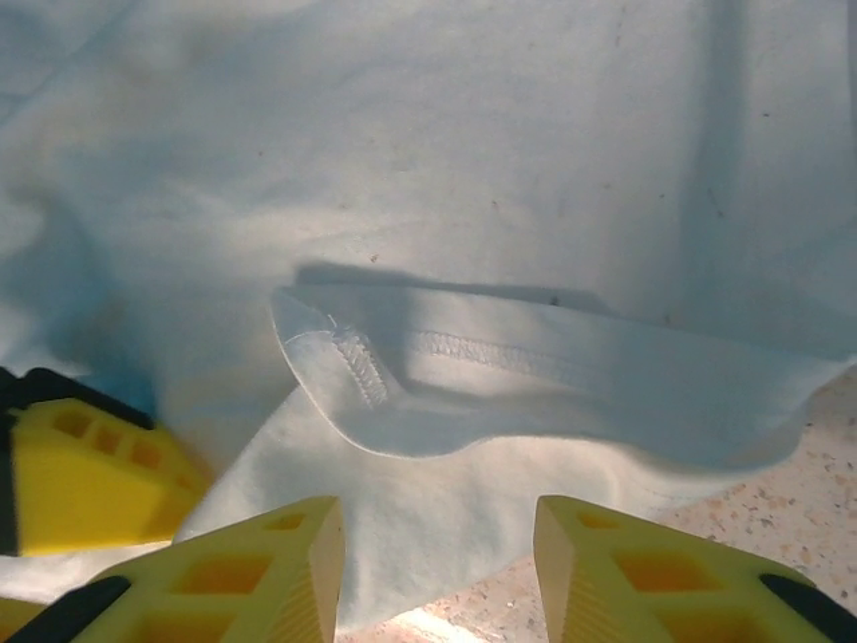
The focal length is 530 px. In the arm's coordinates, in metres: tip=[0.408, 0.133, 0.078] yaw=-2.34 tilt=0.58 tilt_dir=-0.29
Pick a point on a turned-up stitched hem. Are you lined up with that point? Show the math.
Turned-up stitched hem: at (442, 350)
Spot straight below the gripper: (497, 459)
Offset right in the picture ≈ -0.018 m
Offset up in the picture ≈ 0.031 m
Picture right, in the arm's axes = (cos(yaw), sin(yaw)) = (cos(-2.34), sin(-2.34)) = (-0.696, -0.718)
Picture up, in the arm's axes = (-sin(yaw), cos(yaw)) = (0.718, -0.696)
Move = offset right × picture right + offset up × picture up = -0.018 × (-0.696, -0.718) + 0.031 × (0.718, -0.696) = (0.035, -0.009) m
Target = tip + move = (0.408, 0.133) + (0.035, -0.009) = (0.443, 0.124) m
Distance to move = √(0.035² + (-0.009)²) = 0.036 m
Lined up (within 0.02 m)? 0.036 ≥ 0.02, so no
